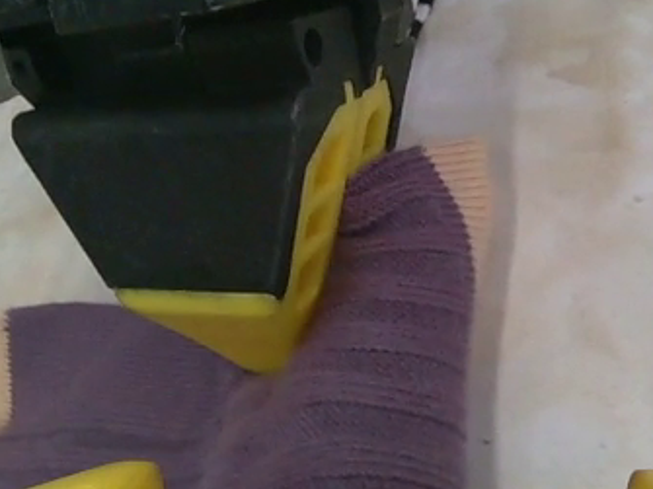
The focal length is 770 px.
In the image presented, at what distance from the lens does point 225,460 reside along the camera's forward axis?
0.492 ft

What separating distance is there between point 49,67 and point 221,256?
4.6cm

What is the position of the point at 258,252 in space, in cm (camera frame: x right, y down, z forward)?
(-1.1, 0.1, 13.0)

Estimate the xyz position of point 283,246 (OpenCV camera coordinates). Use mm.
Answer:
(-7, 0, 128)

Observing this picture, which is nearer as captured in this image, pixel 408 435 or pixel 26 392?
pixel 408 435

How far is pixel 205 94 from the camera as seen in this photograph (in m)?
0.127

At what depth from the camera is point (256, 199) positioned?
0.411 ft

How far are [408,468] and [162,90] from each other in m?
0.077

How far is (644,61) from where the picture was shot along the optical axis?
18.8 cm

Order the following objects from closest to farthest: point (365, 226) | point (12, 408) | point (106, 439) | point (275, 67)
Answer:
point (275, 67) → point (365, 226) → point (106, 439) → point (12, 408)

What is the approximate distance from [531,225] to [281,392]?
7.2cm

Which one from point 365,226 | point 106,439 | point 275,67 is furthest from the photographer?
point 106,439

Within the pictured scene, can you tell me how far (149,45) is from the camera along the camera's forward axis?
128 mm

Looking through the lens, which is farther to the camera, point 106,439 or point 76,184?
point 106,439

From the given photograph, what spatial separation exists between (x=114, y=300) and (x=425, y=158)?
4.63 inches

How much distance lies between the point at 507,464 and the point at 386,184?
0.060 meters

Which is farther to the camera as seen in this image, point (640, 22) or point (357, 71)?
point (640, 22)

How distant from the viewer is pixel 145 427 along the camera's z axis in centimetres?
19.2

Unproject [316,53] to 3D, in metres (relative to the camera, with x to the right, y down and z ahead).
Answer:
(-0.001, -0.031, 0.123)

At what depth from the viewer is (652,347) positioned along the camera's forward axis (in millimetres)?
148

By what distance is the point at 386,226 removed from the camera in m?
0.154

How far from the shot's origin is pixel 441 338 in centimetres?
14.7
